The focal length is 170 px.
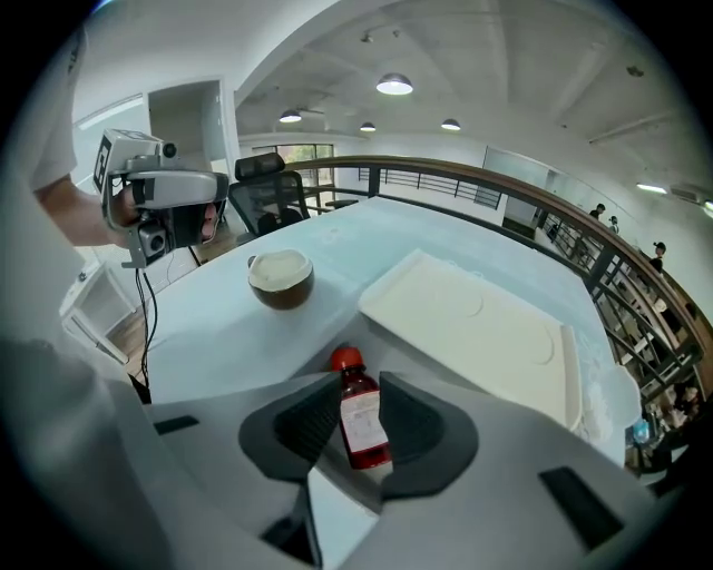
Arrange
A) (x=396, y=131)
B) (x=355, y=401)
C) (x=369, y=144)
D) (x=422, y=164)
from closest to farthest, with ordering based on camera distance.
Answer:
(x=355, y=401)
(x=422, y=164)
(x=396, y=131)
(x=369, y=144)

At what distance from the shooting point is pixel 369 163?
0.885 m

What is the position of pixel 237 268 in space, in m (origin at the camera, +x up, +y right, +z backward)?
(0.043, -0.294, -0.353)

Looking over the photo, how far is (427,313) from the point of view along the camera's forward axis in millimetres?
168

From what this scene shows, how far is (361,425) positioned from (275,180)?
137.4 cm

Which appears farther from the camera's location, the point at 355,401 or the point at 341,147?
the point at 341,147

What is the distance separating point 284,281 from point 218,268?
11.45 inches

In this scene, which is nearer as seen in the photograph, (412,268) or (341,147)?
(412,268)

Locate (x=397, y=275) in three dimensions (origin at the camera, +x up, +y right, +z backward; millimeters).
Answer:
(14, 46, -202)

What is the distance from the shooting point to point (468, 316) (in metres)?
0.162

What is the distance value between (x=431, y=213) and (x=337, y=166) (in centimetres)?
79.3

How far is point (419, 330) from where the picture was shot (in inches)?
6.11

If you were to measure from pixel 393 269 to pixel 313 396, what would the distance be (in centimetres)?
16.1

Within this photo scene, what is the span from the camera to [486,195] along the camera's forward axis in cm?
452.5

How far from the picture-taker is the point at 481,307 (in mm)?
168

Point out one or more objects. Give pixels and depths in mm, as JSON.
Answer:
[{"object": "bottle", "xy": [362, 418], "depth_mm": 115}]

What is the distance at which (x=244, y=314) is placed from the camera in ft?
0.827

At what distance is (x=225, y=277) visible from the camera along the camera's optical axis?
32.7 centimetres
